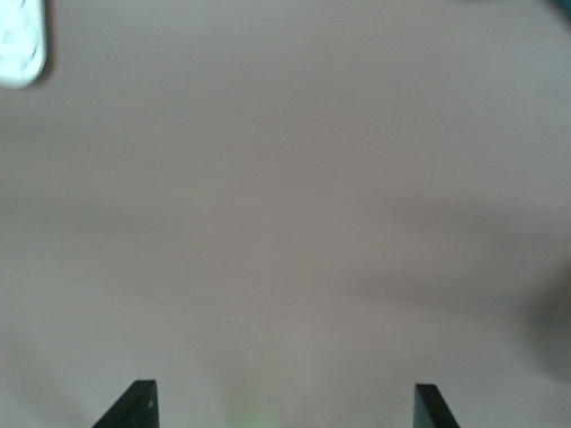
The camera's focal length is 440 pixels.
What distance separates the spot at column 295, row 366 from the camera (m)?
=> 0.60 m
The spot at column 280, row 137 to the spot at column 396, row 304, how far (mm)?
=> 256 mm
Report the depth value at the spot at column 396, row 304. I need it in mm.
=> 550 mm
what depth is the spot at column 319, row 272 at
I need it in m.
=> 0.55 m
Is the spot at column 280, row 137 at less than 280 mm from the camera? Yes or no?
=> No
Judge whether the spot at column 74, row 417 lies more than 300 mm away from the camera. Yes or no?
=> Yes
